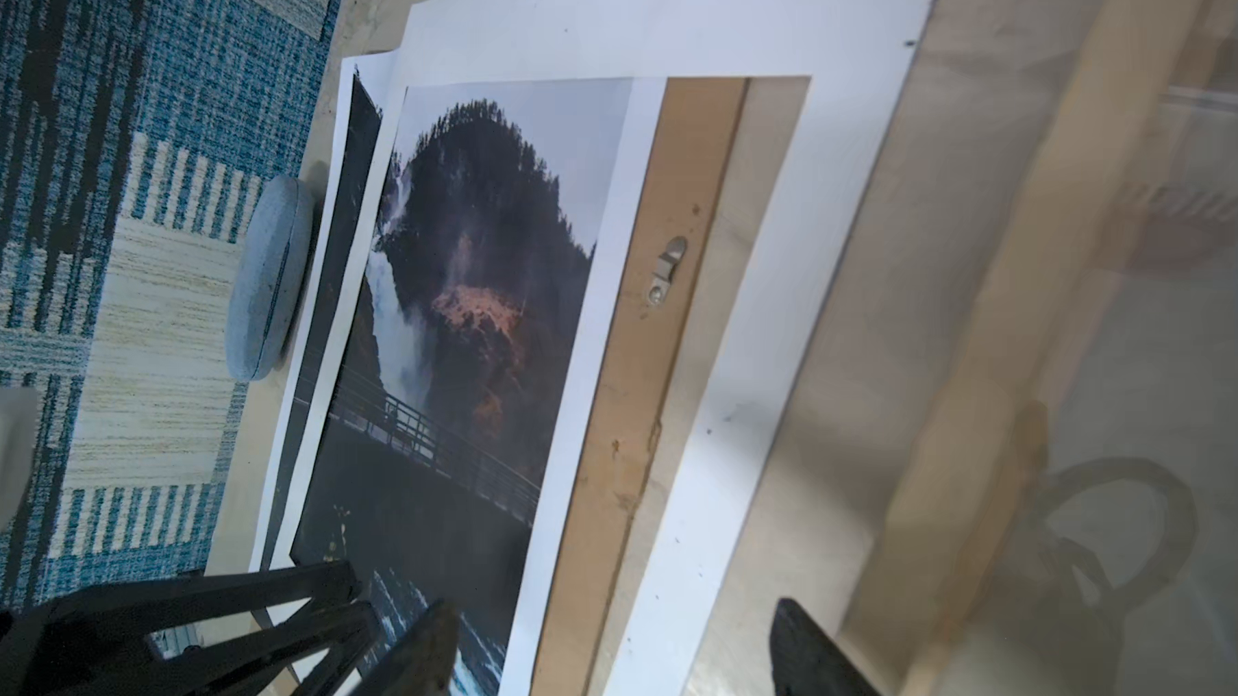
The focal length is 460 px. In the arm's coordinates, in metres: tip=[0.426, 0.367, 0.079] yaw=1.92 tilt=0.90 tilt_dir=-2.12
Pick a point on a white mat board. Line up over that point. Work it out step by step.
White mat board: at (746, 318)
Spot straight below the gripper: (724, 576)
Gap right in the picture ~ 0.011 m
Gap up in the picture ~ 0.072 m
Picture right, in the arm's axes = (cos(yaw), sin(yaw)) = (cos(1.92), sin(1.92)) = (-0.342, 0.940)
Picture up, in the arm's axes = (-sin(yaw), cos(yaw)) = (-0.940, -0.342)
Move = gap right * picture right + gap up * picture up = 0.011 * (-0.342, 0.940) + 0.072 * (-0.940, -0.342) = (-0.071, -0.014) m
Goal = tip + move = (0.426, 0.367) + (-0.071, -0.014) = (0.355, 0.353) m
Distance to move = sqrt((-0.071)**2 + (-0.014)**2) = 0.072 m
Lined up before moving (within 0.02 m)? 0.072 >= 0.02, so no
